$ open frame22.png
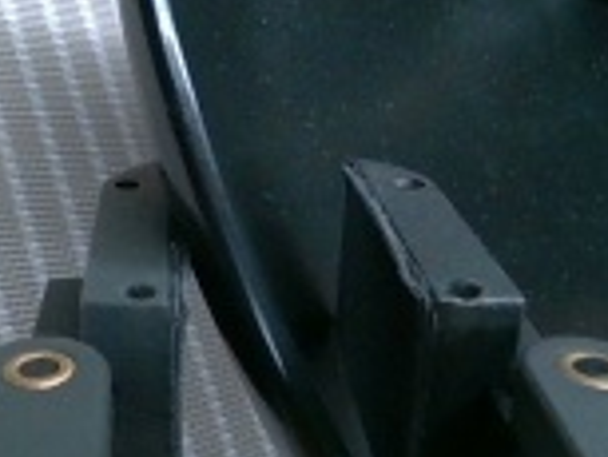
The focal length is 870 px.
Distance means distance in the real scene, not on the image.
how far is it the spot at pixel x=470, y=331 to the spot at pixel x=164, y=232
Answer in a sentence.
I get 3.2 centimeters.

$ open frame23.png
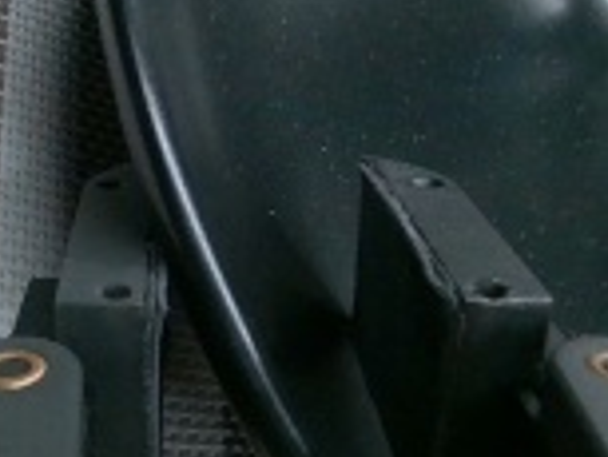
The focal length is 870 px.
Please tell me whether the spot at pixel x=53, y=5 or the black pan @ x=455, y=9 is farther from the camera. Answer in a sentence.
The black pan @ x=455, y=9 is further away.

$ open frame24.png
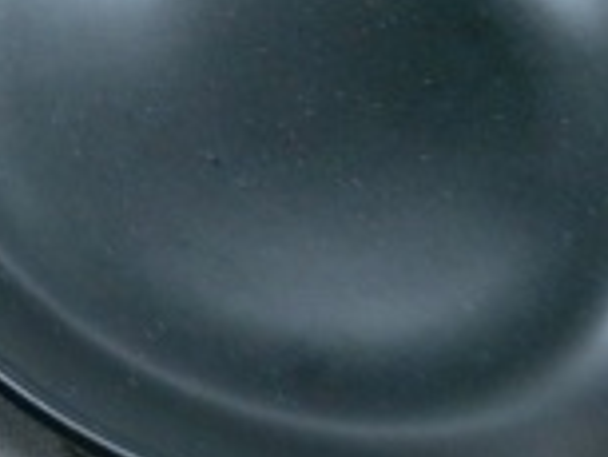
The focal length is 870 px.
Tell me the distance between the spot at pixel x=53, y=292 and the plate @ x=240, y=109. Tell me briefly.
Close to 6.7 centimeters.

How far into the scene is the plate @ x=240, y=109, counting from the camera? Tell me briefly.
19.7 centimeters.

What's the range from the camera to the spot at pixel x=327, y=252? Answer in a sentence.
Its depth is about 18.8 centimeters.

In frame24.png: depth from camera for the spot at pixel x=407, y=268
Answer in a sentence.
The camera is 19.3 centimeters from the spot at pixel x=407, y=268.

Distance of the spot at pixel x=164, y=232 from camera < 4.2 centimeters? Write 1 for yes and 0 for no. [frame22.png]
0

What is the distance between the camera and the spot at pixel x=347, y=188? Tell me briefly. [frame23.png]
Roughly 13.9 centimeters.

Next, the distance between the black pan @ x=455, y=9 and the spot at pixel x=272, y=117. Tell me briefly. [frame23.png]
About 8.2 centimeters.

